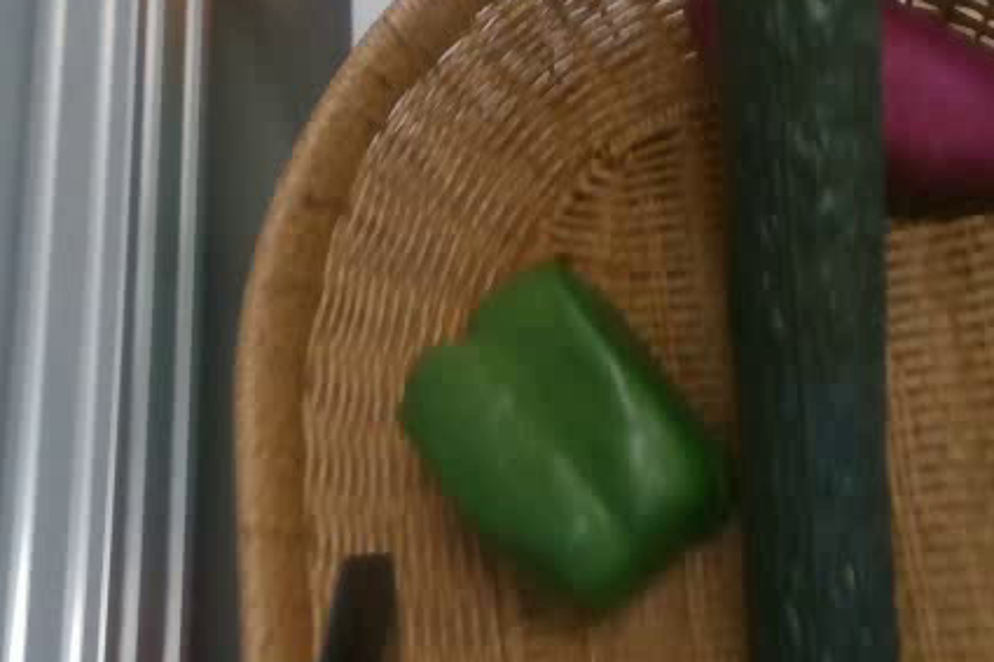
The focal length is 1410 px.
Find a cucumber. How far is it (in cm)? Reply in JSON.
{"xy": [805, 253], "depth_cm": 32.4}
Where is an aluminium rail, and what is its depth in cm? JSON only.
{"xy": [101, 253], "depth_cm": 61.6}
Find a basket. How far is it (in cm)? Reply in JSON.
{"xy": [394, 253], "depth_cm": 42.6}
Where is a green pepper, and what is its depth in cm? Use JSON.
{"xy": [564, 429], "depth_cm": 35.5}
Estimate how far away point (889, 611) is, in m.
0.328
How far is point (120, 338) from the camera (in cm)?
61.1
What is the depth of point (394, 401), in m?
0.428
